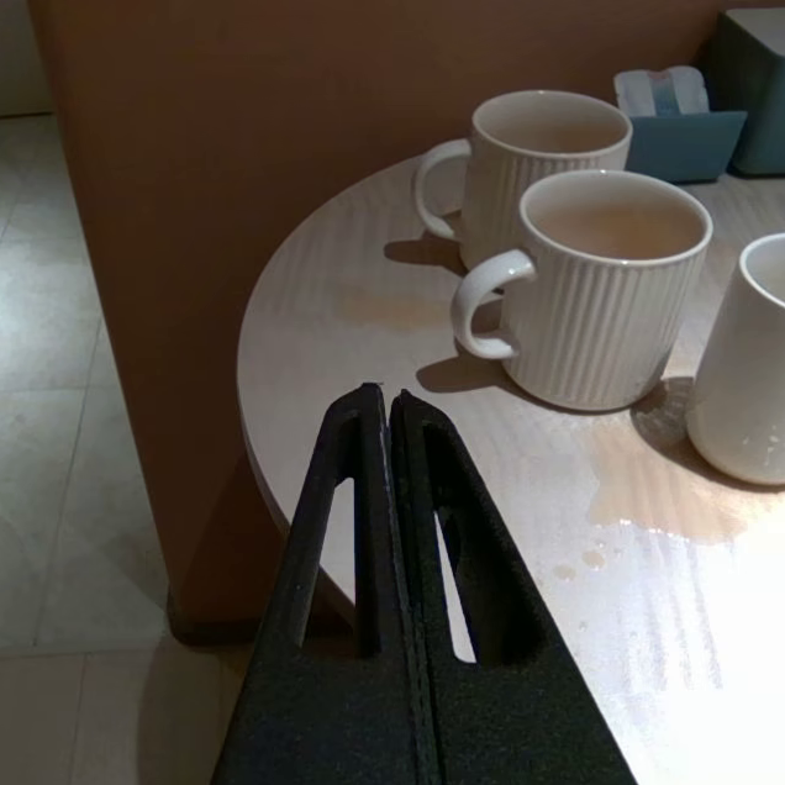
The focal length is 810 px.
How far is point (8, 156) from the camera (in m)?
2.436
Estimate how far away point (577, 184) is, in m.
0.437
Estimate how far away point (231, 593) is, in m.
1.193
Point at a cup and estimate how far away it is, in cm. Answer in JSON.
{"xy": [601, 267], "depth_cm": 37.4}
